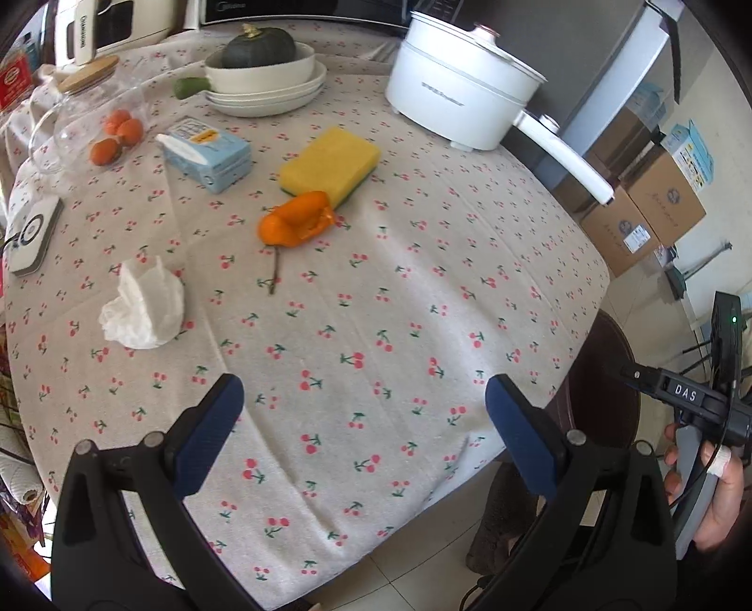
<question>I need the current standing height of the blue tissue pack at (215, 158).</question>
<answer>approx. 0.038 m</answer>
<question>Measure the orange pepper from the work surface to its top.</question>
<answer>approx. 0.032 m</answer>
